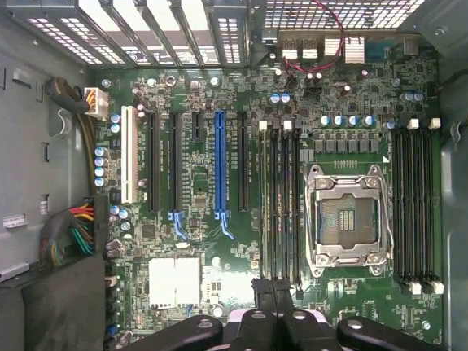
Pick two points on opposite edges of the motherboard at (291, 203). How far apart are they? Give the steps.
Actual span ≈ 30.4 cm
Edges: (111, 207), (438, 200)
Span in the image = √((438 − 111)² + (207 − 200)²) = 327 px
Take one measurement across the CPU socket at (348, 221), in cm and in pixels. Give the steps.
Actual span ≈ 8.3 cm
Edges: (347, 175), (349, 265)
Span in the image = √((349 − 347)² + (265 − 175)²) = 90 px
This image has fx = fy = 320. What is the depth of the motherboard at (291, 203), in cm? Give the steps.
Depth = focal length × actual span ÷ span in the image = 320 × 30.4 ÷ 327 = 29.7 cm
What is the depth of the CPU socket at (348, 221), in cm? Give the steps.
Depth = focal length × actual span ÷ span in the image = 320 × 8.3 ÷ 90 = 29.5 cm
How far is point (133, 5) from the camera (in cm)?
19.3
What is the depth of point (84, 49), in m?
0.25
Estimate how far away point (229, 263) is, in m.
0.30
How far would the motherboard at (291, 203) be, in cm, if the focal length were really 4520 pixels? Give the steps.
Depth = focal length × actual span ÷ span in the image = 4520 × 30.4 ÷ 327 = 420.2 cm
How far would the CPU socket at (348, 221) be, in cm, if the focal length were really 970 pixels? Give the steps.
Depth = focal length × actual span ÷ span in the image = 970 × 8.3 ÷ 90 = 89.5 cm
